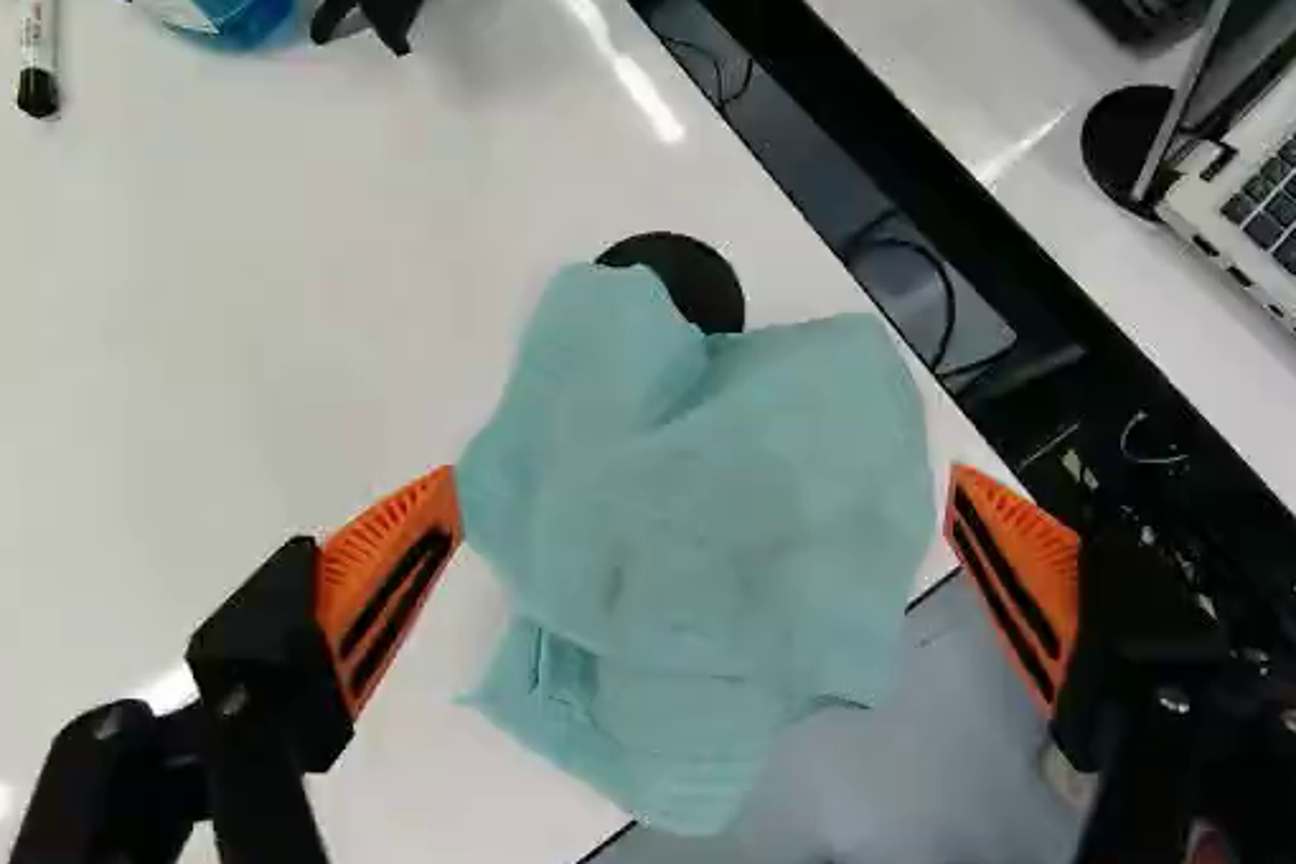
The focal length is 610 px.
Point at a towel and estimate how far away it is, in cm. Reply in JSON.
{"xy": [702, 512], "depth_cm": 24.7}
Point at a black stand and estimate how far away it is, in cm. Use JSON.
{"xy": [1124, 120], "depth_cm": 34.7}
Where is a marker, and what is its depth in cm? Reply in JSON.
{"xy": [36, 92], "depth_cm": 35.1}
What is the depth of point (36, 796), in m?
0.088
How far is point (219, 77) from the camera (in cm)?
36.8
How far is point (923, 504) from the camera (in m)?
0.262
